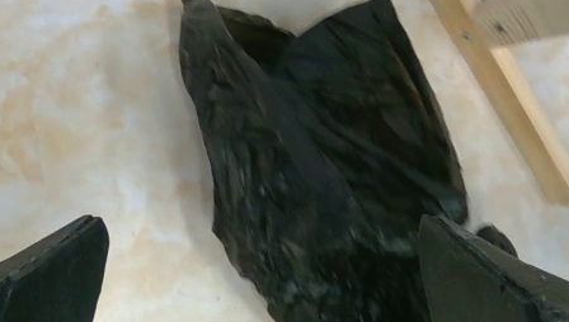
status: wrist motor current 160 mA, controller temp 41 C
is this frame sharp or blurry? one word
Blurry
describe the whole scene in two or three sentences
A crumpled black plastic bag lies on a cream, marble-patterned surface. Two dark gripper fingers come in from the lower left and lower right. Part of a light wooden structure shows at the upper right.
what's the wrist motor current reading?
160 mA
Nearer to camera: the surface at x=212, y=293, or the surface at x=384, y=76? Answer in JSON.
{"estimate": "surface at x=384, y=76"}
Has the bag at pixel x=324, y=183 got more than 30 cm of space between it and the camera? Answer in JSON.
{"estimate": false}
Which is closer: the surface at x=321, y=57, the surface at x=567, y=161? Answer in JSON.
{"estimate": "surface at x=321, y=57"}
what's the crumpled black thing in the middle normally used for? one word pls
Carrying
